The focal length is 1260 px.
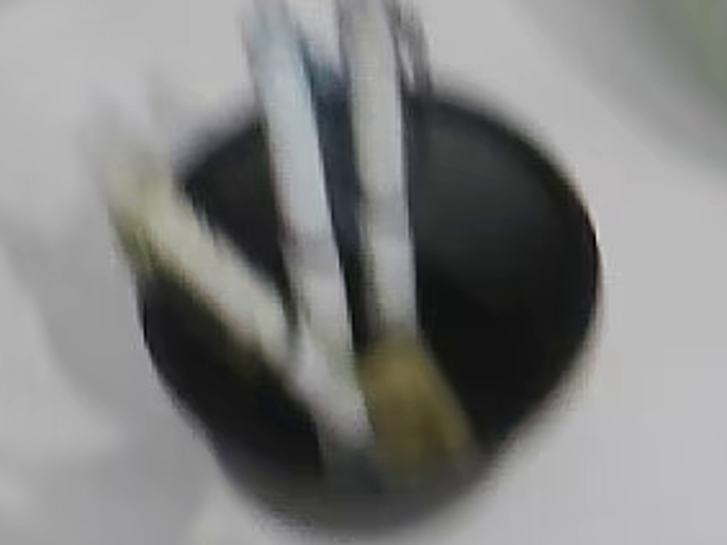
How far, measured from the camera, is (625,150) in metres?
0.33

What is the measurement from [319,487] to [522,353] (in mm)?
45

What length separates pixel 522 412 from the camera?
220mm

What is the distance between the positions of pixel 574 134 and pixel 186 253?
15.0 cm

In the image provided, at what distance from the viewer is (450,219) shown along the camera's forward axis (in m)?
0.25

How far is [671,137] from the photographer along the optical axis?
336 millimetres

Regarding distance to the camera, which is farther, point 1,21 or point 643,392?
point 1,21

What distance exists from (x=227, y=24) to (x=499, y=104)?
7.6cm

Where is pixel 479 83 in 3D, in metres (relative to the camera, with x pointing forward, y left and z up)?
(0.340, -0.031, 0.051)

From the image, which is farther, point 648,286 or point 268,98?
point 648,286

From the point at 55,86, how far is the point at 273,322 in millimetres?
145

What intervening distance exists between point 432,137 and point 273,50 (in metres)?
0.04

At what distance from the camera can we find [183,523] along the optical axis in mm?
302

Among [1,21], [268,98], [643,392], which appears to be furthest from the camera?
[1,21]

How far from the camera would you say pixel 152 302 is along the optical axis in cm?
22.0

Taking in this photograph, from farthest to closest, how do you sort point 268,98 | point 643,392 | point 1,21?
point 1,21, point 643,392, point 268,98

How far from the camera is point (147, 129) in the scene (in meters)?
0.33

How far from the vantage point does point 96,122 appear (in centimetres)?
33.4

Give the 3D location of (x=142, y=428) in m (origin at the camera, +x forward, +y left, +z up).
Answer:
(0.309, 0.054, -0.038)

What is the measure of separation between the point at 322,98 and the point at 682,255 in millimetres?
138

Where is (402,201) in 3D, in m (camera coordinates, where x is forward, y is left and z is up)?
(0.234, -0.007, 0.013)

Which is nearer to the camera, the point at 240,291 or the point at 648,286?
the point at 240,291

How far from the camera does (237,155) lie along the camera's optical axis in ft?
0.76
